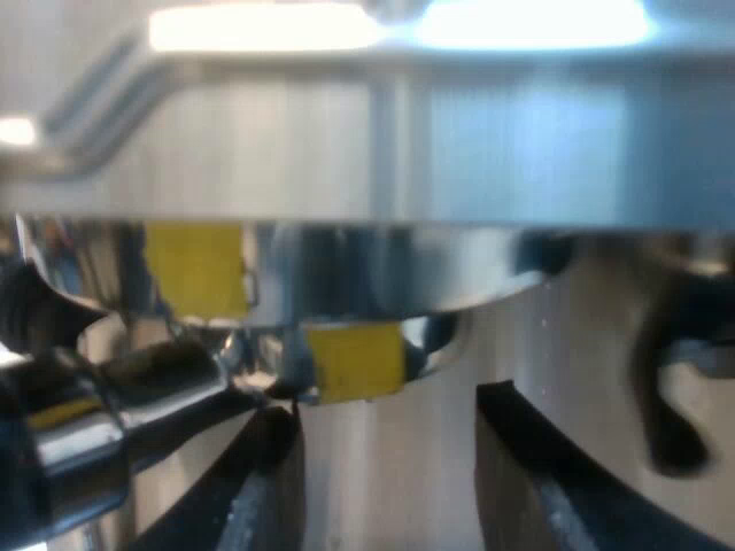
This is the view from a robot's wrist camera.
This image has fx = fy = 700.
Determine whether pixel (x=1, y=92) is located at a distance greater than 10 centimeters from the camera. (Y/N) N
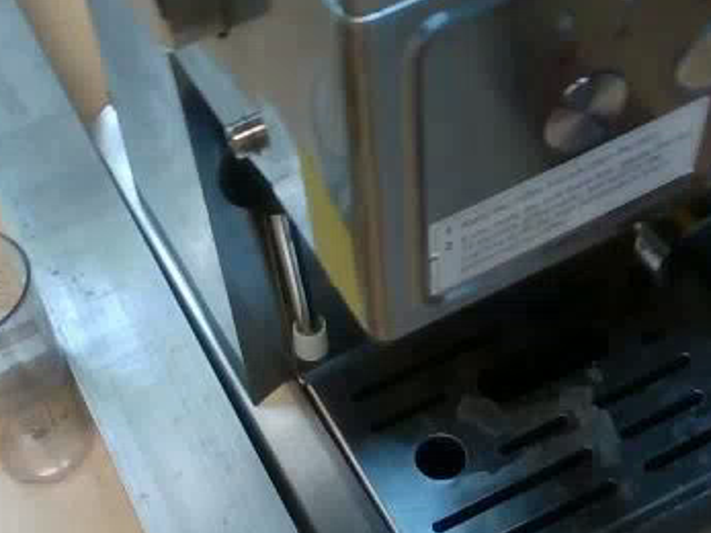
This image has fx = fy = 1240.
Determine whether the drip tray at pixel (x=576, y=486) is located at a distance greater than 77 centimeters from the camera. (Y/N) N
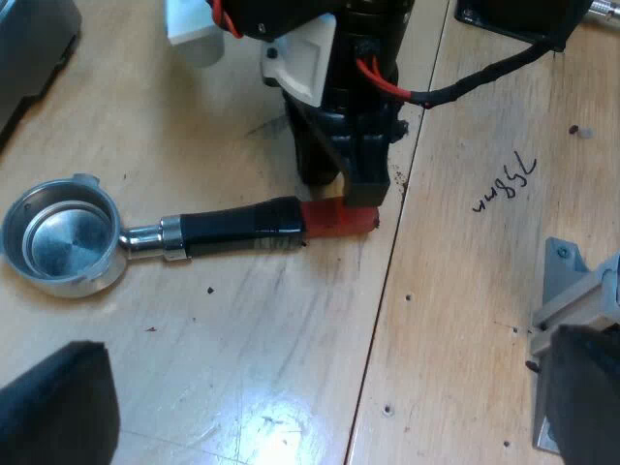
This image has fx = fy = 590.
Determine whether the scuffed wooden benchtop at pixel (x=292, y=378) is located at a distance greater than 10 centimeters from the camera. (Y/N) Y
